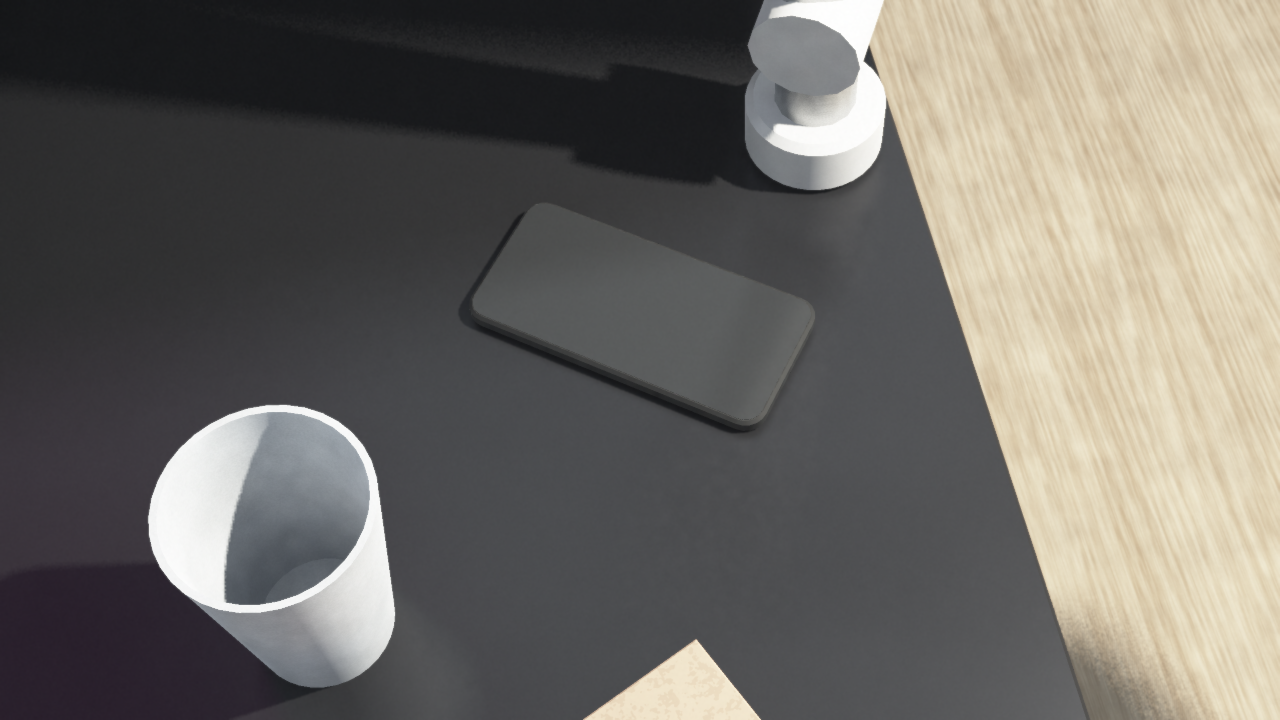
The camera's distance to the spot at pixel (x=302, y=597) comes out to 0.634 m.
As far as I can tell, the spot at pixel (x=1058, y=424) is 1.600 m from the camera.
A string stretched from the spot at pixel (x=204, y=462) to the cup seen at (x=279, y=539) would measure 0.073 m.
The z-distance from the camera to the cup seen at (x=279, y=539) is 0.740 m.
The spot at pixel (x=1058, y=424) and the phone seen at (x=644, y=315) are 0.879 m apart.
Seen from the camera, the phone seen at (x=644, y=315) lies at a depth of 0.813 m.
